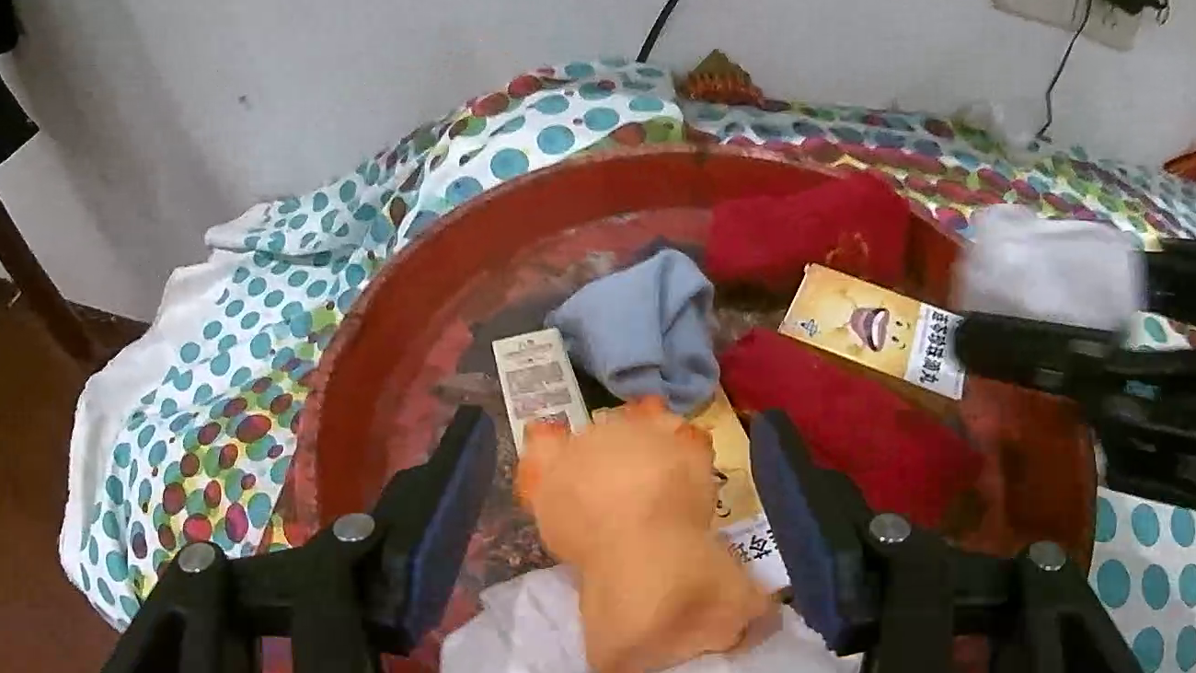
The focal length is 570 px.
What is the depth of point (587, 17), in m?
0.43
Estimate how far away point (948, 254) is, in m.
0.26
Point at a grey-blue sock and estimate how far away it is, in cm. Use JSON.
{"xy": [654, 334], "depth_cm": 18.1}
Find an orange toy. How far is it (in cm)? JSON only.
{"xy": [645, 537], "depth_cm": 12.4}
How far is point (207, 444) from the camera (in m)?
0.31
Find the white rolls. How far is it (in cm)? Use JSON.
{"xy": [530, 652], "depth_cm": 13.3}
